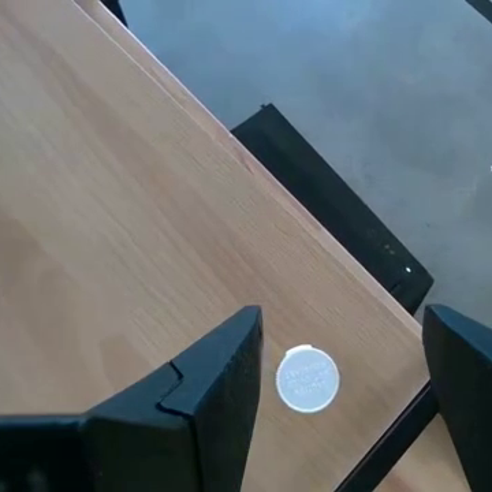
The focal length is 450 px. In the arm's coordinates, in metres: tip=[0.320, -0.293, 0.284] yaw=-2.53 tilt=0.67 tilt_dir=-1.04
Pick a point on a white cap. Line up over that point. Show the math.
White cap: pixel (306, 376)
Spot straight below the gripper: (319, 351)
Error right in the picture ≈ -0.006 m
Error up in the picture ≈ -0.010 m
Picture right, in the arm's axes = (cos(yaw), sin(yaw)) = (cos(-2.53), sin(-2.53)) = (-0.819, -0.574)
Picture up, in the arm's axes = (-sin(yaw), cos(yaw)) = (0.574, -0.819)
Move = error right * picture right + error up * picture up = -0.006 * (-0.819, -0.574) + (-0.010) * (0.574, -0.819) = (-0.001, 0.012) m
New position = tip + move = (0.320, -0.293) + (-0.001, 0.012) = (0.319, -0.281) m
Distance to move = sqrt((-0.001)^2 + 0.012^2) = 0.012 m
Lined up before moving (within 0.02 m)? 0.012 < 0.02, so yes
